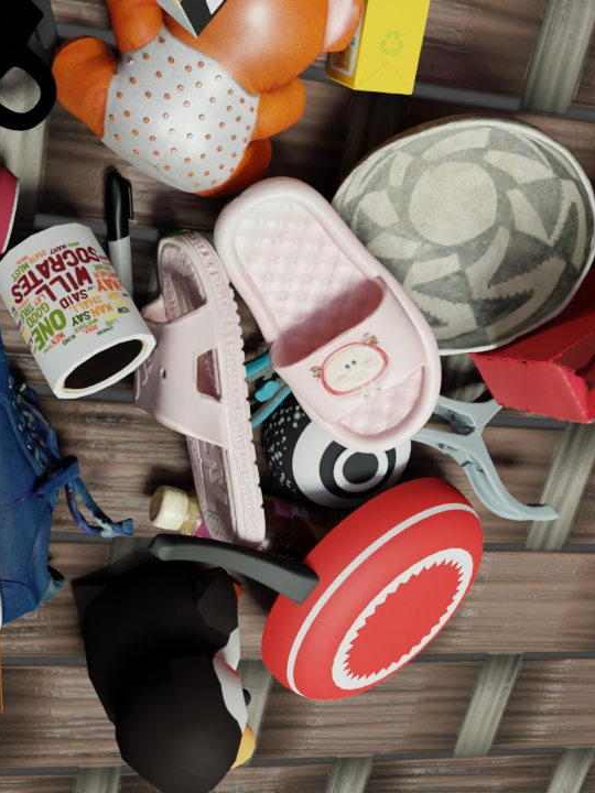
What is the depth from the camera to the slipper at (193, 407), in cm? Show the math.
Opposite edges: (175, 234), (211, 538)
Actual span across the view ~ 21.5 cm
Span in pixels = sqrt((211 - 175)**2 + (538 - 234)**2) = 306 px
Focal length ~ 1010 px
Distance = focal length * actual span / span in pixels = 1010 * 21.5 / 306 = 71.0 cm
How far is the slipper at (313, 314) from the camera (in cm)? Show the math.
Opposite edges: (236, 196), (414, 436)
Actual span across the view ~ 20.2 cm
Span in pixels = sqrt((414 - 236)**2 + (436 - 196)**2) = 299 px
Distance = focal length * actual span / span in pixels = 1010 * 20.2 / 299 = 68.2 cm
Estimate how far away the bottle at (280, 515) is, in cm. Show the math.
Opposite edges: (150, 499), (324, 535)
Actual span across the view ~ 14.1 cm
Span in pixels = sqrt((324 - 150)**2 + (535 - 499)**2) = 178 px
Distance = focal length * actual span / span in pixels = 1010 * 14.1 / 178 = 80.0 cm
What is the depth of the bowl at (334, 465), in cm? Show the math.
Opposite edges: (261, 428), (398, 479)
Actual span across the view ~ 11.4 cm
Span in pixels = sqrt((398 - 261)**2 + (479 - 428)**2) = 146 px
Distance = focal length * actual span / span in pixels = 1010 * 11.4 / 146 = 78.9 cm
